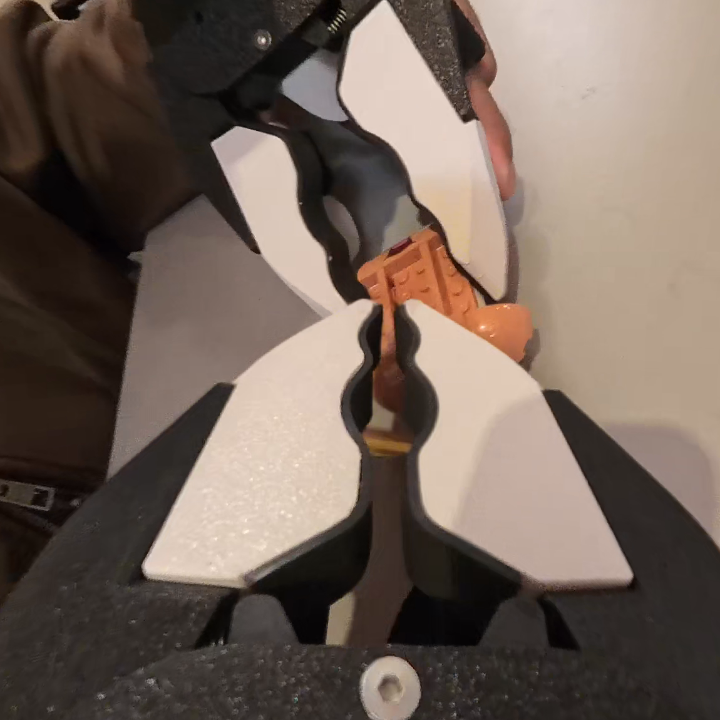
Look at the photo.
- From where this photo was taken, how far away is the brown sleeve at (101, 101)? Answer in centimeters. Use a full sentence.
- The brown sleeve at (101, 101) lies at roughly 29.4cm from the camera.
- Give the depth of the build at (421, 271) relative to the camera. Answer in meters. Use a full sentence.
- From where the picture was taken, the build at (421, 271) is about 0.171m away.
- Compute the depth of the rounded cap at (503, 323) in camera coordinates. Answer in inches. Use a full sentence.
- Measured from the camera, the rounded cap at (503, 323) is 5.8in away.
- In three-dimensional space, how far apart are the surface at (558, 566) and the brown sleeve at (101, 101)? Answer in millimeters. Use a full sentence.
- The 3D distance between the surface at (558, 566) and the brown sleeve at (101, 101) comes to 336mm.
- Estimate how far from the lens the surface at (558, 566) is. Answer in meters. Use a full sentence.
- Measured from the camera, the surface at (558, 566) is 0.065m away.
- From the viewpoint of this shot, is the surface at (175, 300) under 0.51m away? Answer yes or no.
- Yes.
